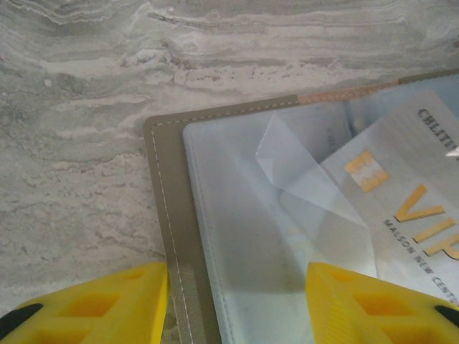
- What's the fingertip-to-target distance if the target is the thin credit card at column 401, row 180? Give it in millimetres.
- Roughly 62 mm.
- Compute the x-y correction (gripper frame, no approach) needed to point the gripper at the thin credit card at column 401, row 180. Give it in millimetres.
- Shift 53 mm to the right and 31 mm up.
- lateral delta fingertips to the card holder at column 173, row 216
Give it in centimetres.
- 2 cm to the left or so.
